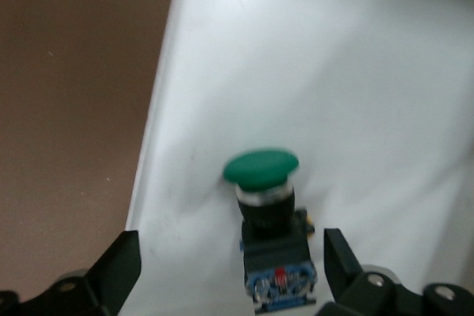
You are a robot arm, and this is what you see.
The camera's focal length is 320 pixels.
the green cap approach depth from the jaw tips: 51 mm
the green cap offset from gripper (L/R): right by 18 mm
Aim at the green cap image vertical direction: up
